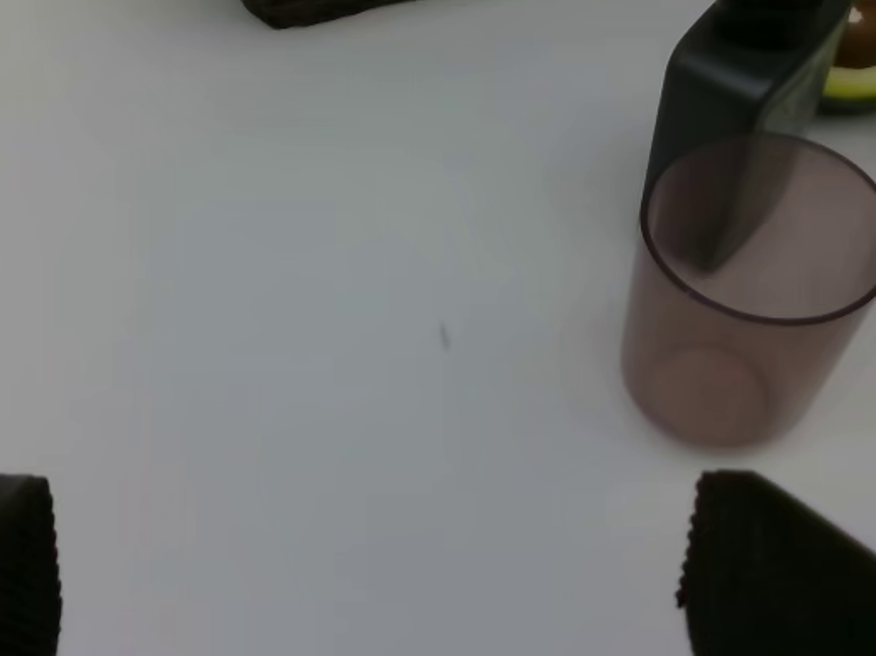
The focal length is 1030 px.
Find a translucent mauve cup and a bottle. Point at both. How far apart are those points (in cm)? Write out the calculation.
Translucent mauve cup: at (753, 284), depth ~ 36.3 cm
Bottle: at (750, 68), depth ~ 33.8 cm
Offset in the image plane ~ 7.2 cm
Depth offset = 36.3 - 33.8 = 2.5 cm
Distance = sqrt(offset in the image plane**2 + depth offset**2) = sqrt(7.2**2 + 2.5**2) = 7.6 cm
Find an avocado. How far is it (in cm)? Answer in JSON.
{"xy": [851, 82], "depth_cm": 41.9}
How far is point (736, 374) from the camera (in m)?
0.311
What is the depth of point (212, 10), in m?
0.516
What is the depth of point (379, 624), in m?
0.335
